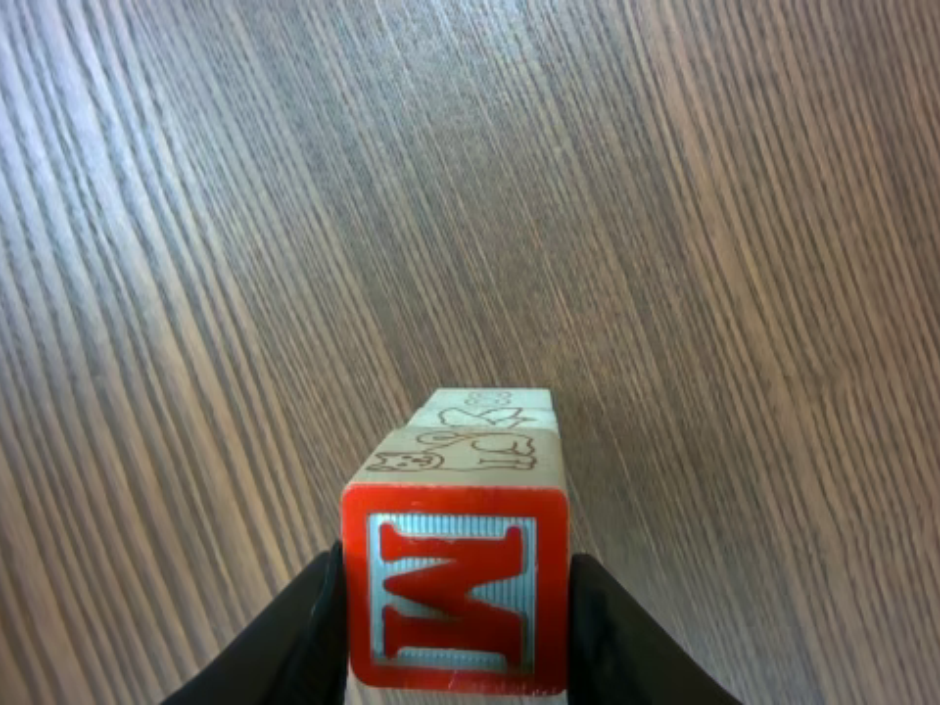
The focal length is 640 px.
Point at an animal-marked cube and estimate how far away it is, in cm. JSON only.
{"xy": [453, 498], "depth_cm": 8.5}
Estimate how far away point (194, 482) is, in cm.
18.8
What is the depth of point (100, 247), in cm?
18.1
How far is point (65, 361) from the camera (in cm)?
18.7
